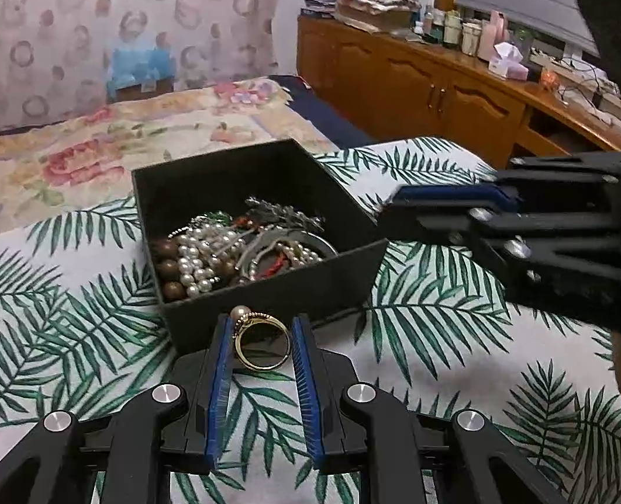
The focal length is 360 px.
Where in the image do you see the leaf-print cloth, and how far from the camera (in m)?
(30, 305), 0.196 m

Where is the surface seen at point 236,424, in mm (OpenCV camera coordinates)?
(-36, 91, 170)

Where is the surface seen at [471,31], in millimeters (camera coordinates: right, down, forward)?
(773, -983, 1301)

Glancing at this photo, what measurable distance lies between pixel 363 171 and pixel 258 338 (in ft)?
0.720

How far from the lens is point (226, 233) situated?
22.3 centimetres

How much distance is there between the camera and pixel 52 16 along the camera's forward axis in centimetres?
116.5

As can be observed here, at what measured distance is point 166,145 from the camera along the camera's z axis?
955 millimetres

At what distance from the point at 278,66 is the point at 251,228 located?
2.065 meters

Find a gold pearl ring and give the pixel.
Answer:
[261, 341]

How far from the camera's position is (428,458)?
0.230ft

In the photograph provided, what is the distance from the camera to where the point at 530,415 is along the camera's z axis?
184 mm

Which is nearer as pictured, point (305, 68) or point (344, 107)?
point (344, 107)

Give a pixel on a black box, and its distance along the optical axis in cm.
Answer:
(265, 287), 17.3 cm

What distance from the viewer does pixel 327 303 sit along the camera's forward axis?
214mm

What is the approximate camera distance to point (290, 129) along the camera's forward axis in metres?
1.086

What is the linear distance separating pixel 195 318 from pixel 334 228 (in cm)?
12.2

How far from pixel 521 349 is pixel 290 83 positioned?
4.550 ft

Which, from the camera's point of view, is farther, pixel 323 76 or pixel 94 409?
pixel 323 76

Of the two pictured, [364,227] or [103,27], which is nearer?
[364,227]

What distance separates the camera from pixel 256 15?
174.5 centimetres
